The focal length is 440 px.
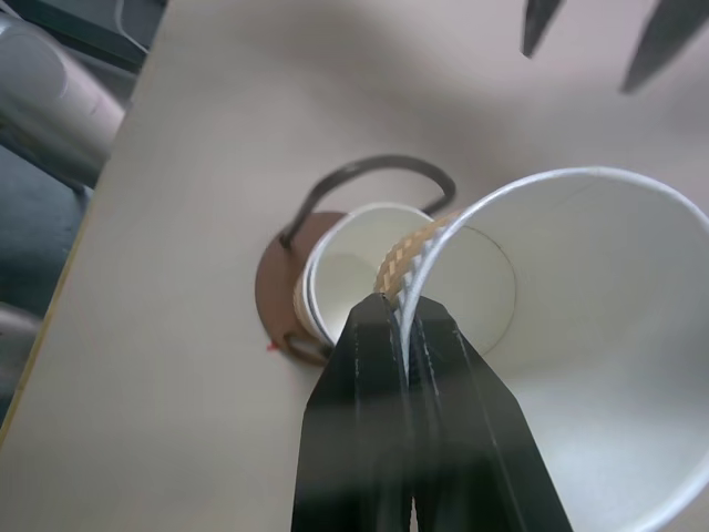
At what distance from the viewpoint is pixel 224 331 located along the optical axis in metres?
0.284

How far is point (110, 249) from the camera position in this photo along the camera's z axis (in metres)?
0.275

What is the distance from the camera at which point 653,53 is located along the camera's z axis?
0.155m

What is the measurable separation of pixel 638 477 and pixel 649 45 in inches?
5.93

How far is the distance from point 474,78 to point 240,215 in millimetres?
236

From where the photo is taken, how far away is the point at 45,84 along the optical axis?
0.393 metres

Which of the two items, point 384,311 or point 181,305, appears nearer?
point 384,311

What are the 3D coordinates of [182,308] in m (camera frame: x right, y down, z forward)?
(-0.107, 0.028, 0.280)

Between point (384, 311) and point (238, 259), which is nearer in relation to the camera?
point (384, 311)

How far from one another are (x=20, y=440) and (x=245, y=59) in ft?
0.932

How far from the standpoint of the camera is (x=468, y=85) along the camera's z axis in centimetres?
37.3

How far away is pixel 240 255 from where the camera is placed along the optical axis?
295 mm

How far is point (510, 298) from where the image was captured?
141mm

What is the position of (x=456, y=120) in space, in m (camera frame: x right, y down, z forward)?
(0.090, -0.121, 0.363)

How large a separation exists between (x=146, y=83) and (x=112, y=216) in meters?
0.097

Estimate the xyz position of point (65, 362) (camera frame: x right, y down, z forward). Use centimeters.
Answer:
(-16.8, 5.8, 25.7)

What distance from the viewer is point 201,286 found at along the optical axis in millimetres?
285

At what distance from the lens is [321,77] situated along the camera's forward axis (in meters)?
0.335

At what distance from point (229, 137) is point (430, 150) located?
15.5 centimetres

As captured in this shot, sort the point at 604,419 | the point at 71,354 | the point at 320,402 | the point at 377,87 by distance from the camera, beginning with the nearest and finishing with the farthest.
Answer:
the point at 320,402, the point at 604,419, the point at 71,354, the point at 377,87

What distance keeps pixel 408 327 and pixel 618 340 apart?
63 millimetres

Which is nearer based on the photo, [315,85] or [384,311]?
[384,311]

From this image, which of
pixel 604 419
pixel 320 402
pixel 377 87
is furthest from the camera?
pixel 377 87
